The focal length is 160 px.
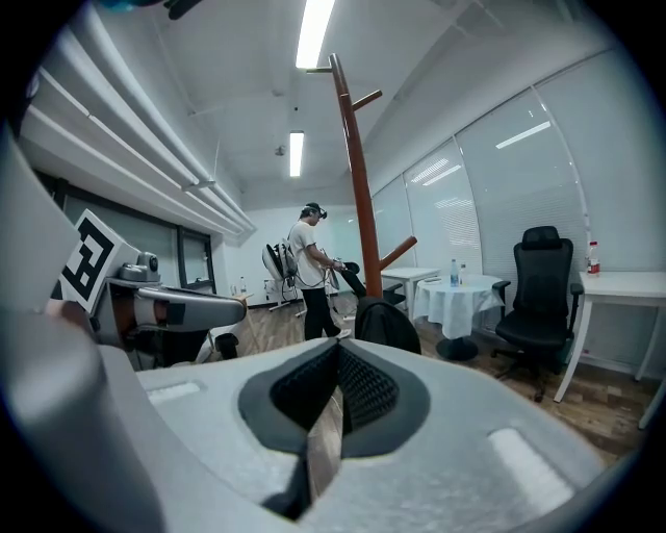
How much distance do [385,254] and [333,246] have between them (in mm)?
1504

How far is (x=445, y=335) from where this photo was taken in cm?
101.7

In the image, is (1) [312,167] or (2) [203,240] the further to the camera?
(1) [312,167]

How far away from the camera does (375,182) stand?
3247 millimetres

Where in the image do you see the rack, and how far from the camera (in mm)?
(356, 187), 305 mm

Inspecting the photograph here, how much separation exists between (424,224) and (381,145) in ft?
6.45

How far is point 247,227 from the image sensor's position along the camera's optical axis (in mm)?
3371

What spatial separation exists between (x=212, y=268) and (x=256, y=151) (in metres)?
2.47

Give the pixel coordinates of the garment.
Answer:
(385,325)

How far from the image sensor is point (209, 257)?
2.54m

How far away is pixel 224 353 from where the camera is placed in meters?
1.53

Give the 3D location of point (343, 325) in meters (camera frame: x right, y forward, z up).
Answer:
(0.132, 2.414, -1.002)

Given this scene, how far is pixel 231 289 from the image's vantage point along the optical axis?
1699mm

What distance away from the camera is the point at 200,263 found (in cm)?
230.0

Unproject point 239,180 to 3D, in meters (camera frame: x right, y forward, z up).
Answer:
(-2.451, 3.386, 2.109)

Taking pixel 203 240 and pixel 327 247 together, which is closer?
pixel 203 240

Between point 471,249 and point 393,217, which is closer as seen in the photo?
point 471,249

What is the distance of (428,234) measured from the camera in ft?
6.98

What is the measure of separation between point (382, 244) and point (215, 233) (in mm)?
3435
